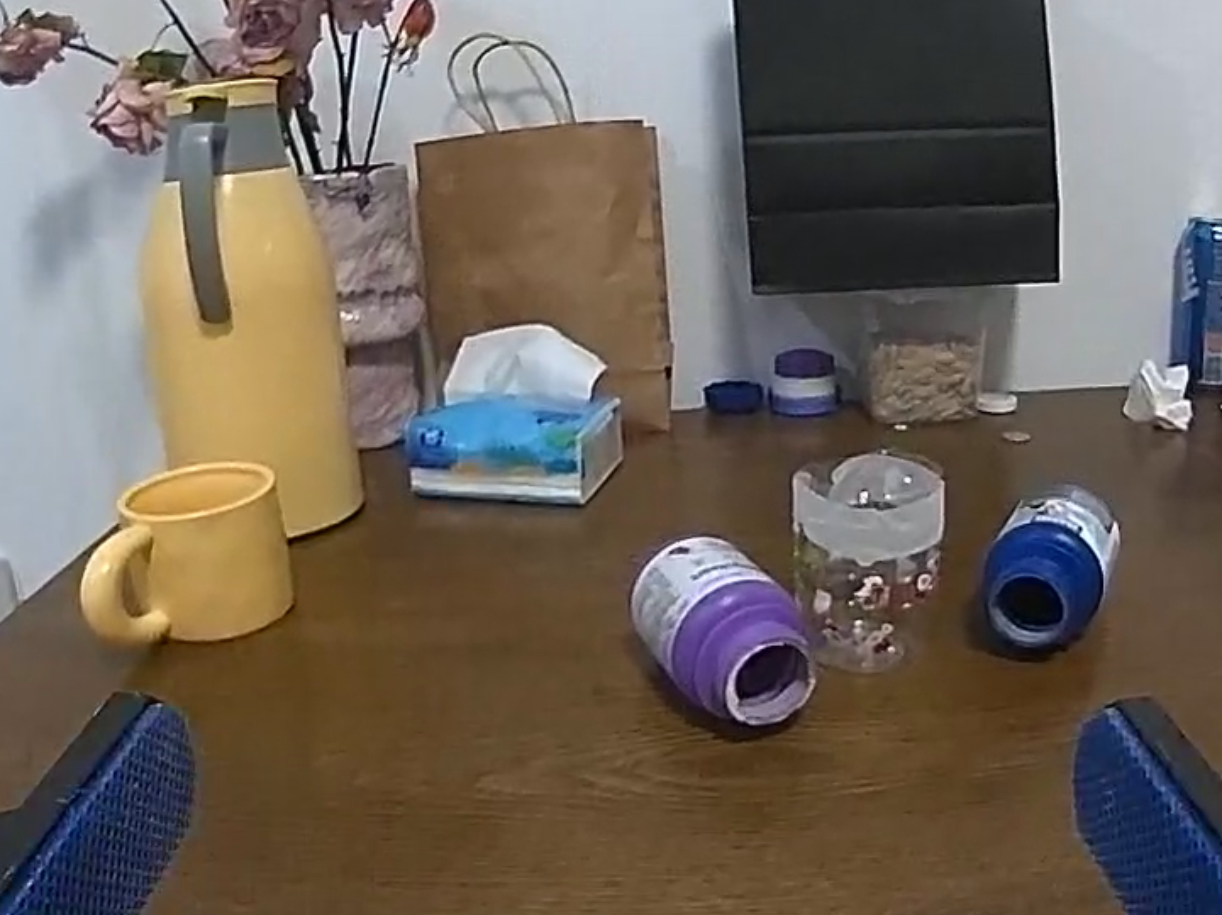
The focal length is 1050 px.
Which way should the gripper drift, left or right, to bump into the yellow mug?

Left.

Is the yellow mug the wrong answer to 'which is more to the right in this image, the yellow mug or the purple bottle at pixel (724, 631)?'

Yes.

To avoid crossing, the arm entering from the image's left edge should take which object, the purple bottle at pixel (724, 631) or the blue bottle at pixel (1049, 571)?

The purple bottle.

